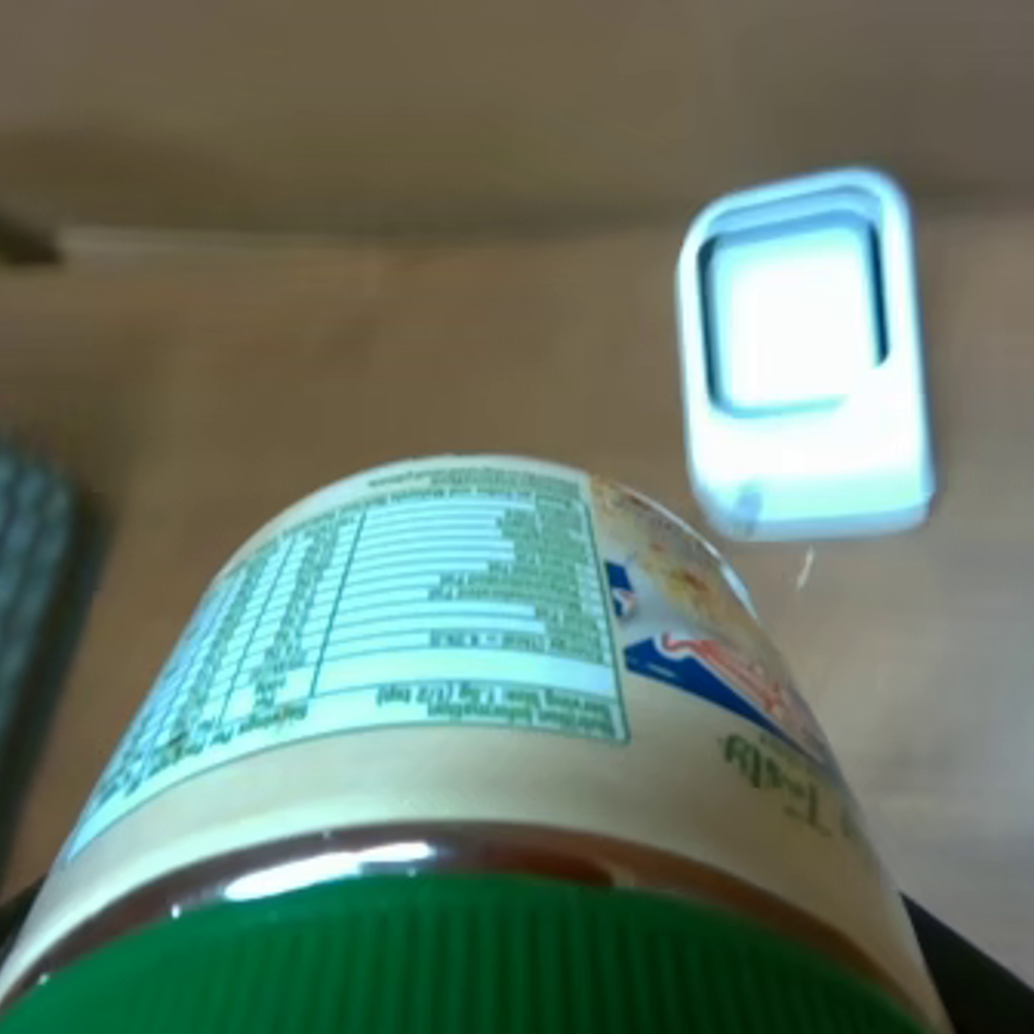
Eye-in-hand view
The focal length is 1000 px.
Prompt: The scanner: how wide?
Response: About 9.2 centimetres across.

Prompt: Along whichever side is longest, how long is the scanner?
Response: Approximately 14.6 centimetres.

